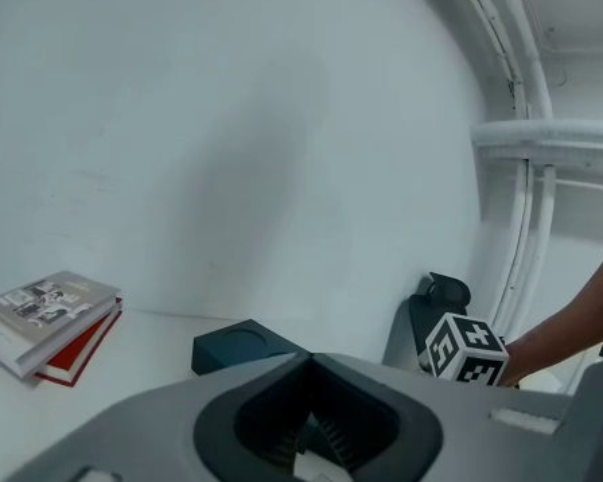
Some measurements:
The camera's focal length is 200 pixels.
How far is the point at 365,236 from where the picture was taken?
28.2 inches.
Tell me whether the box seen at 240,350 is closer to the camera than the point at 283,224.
Yep.
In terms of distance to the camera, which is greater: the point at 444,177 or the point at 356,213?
The point at 444,177.
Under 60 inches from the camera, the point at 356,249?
Yep.
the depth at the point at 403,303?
36.3 inches.
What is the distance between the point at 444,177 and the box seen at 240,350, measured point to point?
47.1 inches.
